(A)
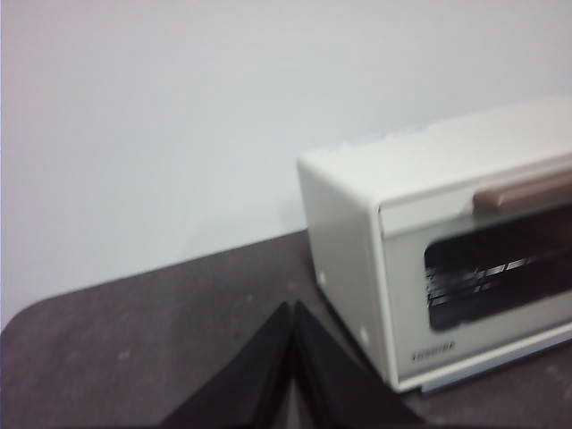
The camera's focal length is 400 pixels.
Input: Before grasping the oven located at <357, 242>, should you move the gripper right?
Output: Yes
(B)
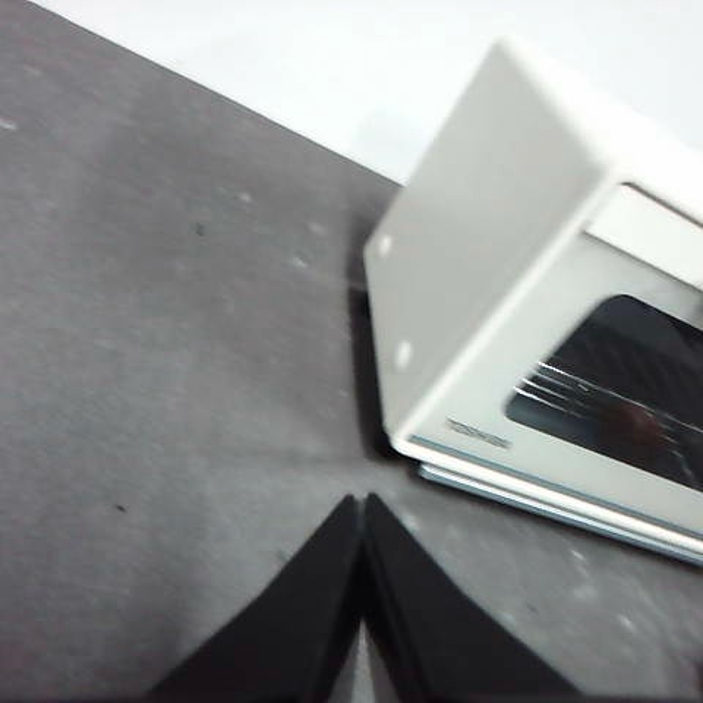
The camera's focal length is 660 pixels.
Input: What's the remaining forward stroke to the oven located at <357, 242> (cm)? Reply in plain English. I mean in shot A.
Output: Along where the gripper points, the separation between its tips and the oven located at <357, 242> is 19.4 cm.
